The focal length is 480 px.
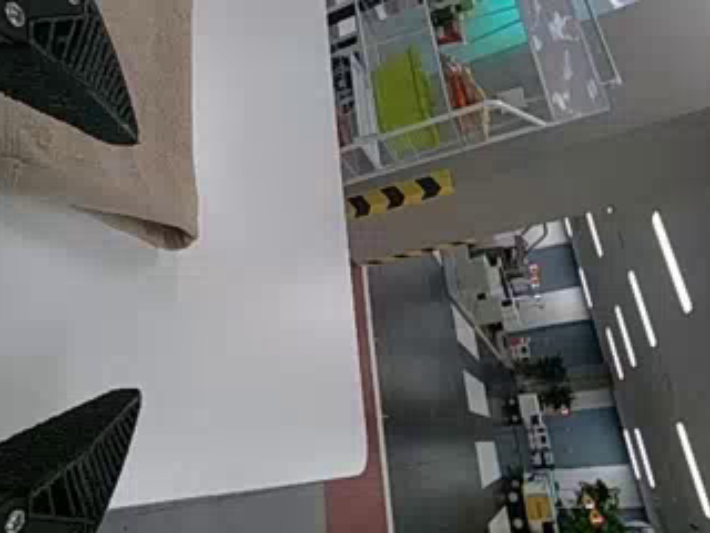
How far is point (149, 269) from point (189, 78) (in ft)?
0.579

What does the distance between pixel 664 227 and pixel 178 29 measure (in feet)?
22.040

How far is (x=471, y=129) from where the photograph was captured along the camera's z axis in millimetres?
1860

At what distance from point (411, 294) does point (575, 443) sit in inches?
408.15

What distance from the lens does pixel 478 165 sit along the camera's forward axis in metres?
2.394

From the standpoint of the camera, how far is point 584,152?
2.275m

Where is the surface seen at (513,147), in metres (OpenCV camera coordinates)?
(0.758, -0.570, 2.346)

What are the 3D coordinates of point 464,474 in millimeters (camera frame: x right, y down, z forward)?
(1180, 2246, 5262)

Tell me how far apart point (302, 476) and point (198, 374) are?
0.175m

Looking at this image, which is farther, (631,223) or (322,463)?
(631,223)

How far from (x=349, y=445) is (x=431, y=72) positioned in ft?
5.581

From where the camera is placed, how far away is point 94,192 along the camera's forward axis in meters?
0.286

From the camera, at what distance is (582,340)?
43.078ft

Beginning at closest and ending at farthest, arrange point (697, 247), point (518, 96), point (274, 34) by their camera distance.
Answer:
point (274, 34) < point (518, 96) < point (697, 247)

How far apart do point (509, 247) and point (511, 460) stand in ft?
14.294

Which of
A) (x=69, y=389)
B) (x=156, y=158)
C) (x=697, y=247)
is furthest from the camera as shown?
(x=697, y=247)

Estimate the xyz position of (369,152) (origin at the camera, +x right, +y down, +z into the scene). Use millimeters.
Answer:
(67, -556, 2351)

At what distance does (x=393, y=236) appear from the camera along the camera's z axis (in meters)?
2.934

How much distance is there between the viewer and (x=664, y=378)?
7.553 meters

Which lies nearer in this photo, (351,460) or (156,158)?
(156,158)

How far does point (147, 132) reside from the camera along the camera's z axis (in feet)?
1.142

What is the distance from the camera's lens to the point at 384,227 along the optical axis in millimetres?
2823

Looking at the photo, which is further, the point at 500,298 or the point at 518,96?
the point at 500,298
